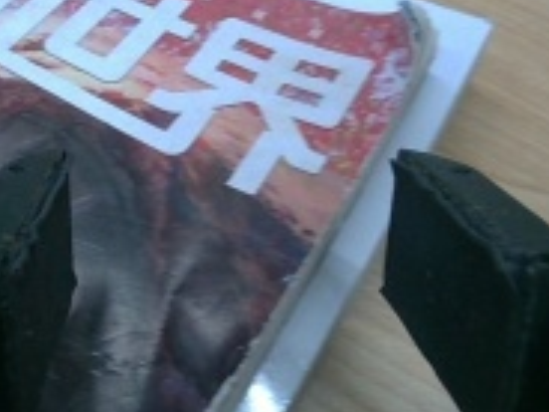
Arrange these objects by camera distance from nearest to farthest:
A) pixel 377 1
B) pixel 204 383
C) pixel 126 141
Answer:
pixel 204 383, pixel 126 141, pixel 377 1

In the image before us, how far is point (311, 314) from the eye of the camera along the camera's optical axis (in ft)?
0.41

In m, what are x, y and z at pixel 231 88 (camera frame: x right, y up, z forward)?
(-0.010, 0.026, 0.139)

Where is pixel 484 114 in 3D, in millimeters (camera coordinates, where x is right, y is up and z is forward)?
(53, 24, 176)

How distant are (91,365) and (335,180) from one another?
5.6 cm

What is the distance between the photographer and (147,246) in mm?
119

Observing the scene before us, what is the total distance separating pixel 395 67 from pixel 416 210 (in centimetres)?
5.3

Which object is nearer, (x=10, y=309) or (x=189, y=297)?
(x=10, y=309)

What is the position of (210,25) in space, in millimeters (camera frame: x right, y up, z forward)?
(-15, 42, 149)

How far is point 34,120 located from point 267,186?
52 millimetres

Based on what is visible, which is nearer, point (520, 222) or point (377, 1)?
point (520, 222)

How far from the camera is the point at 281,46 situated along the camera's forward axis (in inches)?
5.73

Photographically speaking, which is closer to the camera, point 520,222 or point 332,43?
point 520,222

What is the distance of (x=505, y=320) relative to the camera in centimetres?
7.7

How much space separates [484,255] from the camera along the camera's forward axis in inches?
3.13

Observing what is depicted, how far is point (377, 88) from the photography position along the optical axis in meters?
0.14

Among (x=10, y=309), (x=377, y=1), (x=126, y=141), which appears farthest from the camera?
(x=377, y=1)

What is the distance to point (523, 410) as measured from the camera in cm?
7.9

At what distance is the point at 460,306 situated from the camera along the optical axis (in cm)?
8.6

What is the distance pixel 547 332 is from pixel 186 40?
0.329 feet

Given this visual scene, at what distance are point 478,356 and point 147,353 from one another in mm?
53

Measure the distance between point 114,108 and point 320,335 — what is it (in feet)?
0.20

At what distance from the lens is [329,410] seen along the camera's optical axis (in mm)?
136
